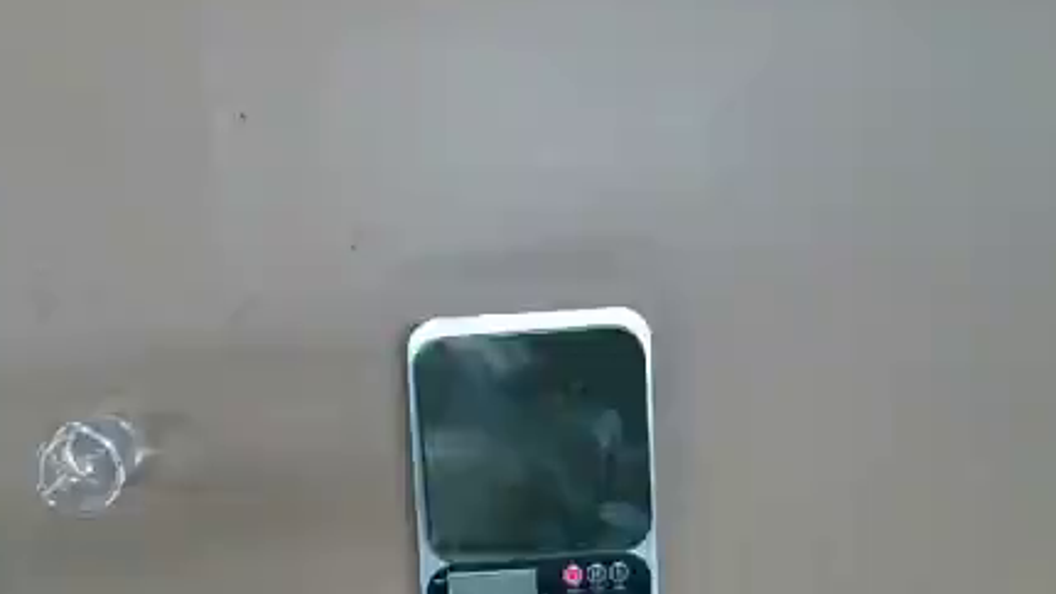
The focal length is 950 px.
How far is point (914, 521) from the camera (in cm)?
60.8
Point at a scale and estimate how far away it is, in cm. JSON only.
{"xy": [531, 465], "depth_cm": 57.8}
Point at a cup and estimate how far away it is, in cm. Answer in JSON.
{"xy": [87, 465], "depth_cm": 58.3}
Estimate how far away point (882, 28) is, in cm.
57.1
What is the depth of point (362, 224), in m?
0.575
